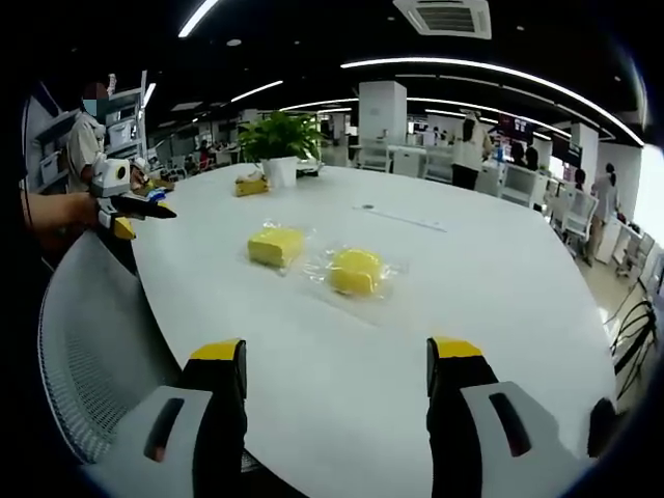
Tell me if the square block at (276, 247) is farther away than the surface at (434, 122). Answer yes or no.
No.
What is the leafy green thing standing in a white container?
It's a bushy potted plant sitting on the table.
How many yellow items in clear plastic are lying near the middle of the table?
Two.
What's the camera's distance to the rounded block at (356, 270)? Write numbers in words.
Thirty-one centimetres.
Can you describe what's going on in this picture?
A wide-angle view shows a big white table in a busy open-plan office, with a few small items and some greenery on it. Gripper jaws with yellow tips reach in from the bottom, and an arm with a similar device appears at the left. People and desks fill the background under long strip lights on a dark ceiling.
